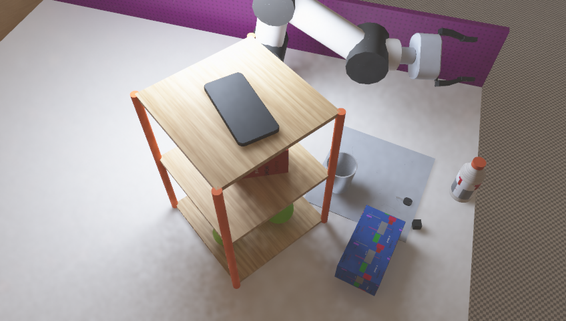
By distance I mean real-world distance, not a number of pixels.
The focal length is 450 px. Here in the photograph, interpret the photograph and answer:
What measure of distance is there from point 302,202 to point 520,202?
47.75 inches

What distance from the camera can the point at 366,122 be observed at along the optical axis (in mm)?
1295

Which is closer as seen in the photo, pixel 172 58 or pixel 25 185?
pixel 25 185

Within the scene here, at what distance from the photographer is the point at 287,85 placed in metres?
0.830

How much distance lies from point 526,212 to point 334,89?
106.3 cm

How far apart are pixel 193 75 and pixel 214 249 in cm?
41.9

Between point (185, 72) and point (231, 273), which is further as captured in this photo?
point (231, 273)

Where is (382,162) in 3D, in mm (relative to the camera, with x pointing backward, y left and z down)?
(-1208, -265, 6)

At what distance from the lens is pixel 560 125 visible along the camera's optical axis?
2.140 metres

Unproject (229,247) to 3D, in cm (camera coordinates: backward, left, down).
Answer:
(-83.8, 9.9, 16.1)

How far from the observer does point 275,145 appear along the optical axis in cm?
74.7

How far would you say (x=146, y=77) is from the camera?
1.401 m

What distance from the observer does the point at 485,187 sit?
1931 millimetres

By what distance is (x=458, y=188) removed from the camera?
1.110 m

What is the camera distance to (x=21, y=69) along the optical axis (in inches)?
55.85

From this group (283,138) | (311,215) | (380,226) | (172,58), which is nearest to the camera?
(283,138)

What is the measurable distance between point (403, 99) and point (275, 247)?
611 mm
